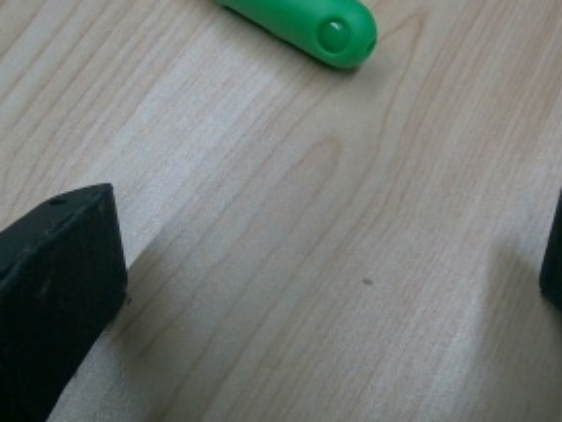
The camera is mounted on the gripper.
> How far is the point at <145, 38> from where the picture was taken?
12.5 cm
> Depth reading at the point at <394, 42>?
12.2 cm
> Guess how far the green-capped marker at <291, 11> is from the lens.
11.1 cm
